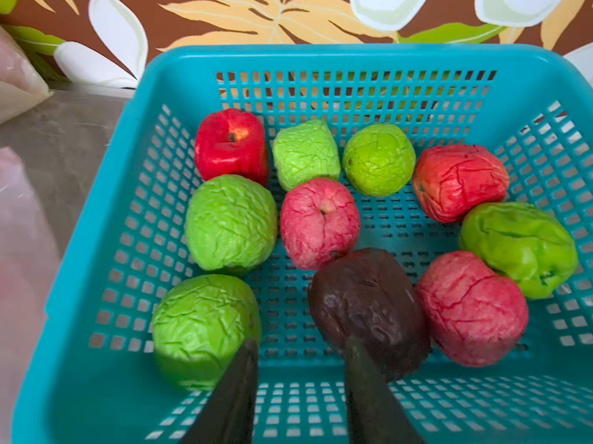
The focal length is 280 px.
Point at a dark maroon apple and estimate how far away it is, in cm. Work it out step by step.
Location: (370, 312)
Endpoints: (325, 340), (418, 294)
Apparent size = √((418 − 325)² + (340 − 294)²) = 104 px
Physical size ≈ 6.7 cm
Distance = focal length × physical size ÷ apparent size = 280 × 6.7 ÷ 104 = 18.0 cm
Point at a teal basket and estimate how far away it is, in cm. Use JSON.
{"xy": [333, 59], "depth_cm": 23.9}
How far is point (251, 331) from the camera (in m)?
0.180
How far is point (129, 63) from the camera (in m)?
0.364
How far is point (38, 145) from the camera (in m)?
0.318
